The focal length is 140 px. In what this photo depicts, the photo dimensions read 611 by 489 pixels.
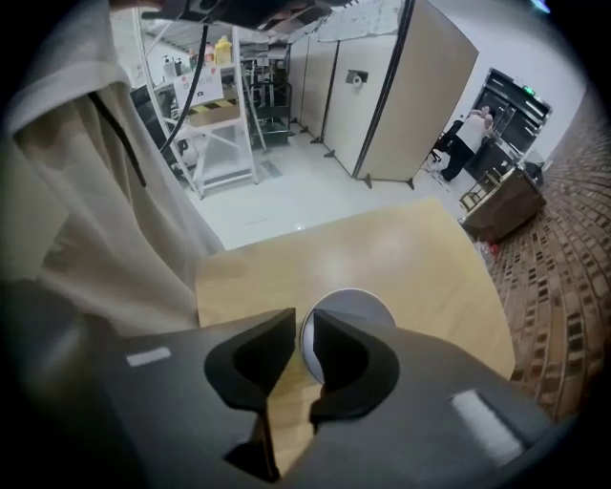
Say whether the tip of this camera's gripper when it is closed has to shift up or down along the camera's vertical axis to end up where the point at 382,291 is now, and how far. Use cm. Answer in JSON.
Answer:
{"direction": "down", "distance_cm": 2.6}

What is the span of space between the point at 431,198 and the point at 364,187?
1277 mm

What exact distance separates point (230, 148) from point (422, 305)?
6.566 feet

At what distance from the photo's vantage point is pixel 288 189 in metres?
1.364

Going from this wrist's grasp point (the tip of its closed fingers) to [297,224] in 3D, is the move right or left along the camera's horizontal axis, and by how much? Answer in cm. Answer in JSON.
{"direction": "left", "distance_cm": 5.4}

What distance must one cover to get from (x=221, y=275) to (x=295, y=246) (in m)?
0.115

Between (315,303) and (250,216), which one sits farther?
(250,216)

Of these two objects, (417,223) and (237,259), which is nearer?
(237,259)

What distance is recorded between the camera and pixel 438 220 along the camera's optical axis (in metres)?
0.280

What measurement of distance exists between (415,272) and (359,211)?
1.172m

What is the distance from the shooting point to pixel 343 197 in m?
1.373

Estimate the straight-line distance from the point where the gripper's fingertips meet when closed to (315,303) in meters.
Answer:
0.075

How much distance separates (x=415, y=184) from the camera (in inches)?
66.17

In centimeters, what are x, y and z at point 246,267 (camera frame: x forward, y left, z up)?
(19.1, 8.1, -4.2)

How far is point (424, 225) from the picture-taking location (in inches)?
10.36

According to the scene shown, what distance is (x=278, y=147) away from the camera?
1788mm

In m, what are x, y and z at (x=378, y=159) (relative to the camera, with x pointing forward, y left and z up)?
(1.312, -0.773, 0.815)

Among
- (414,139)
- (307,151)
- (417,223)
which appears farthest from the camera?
(307,151)

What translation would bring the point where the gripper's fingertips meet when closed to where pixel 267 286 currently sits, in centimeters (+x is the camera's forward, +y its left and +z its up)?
(7.5, 4.2, -1.1)

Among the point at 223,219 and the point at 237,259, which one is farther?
the point at 223,219

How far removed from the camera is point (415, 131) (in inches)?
39.98

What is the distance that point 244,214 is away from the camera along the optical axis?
1177 mm

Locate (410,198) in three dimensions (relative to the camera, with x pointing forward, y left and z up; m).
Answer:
(1.498, -1.297, 0.481)

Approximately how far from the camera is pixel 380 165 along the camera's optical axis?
4.525ft

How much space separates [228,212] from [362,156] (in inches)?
54.76

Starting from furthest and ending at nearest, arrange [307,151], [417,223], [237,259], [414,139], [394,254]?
[307,151] → [414,139] → [417,223] → [394,254] → [237,259]

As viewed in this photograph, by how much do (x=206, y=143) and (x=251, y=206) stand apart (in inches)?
52.27
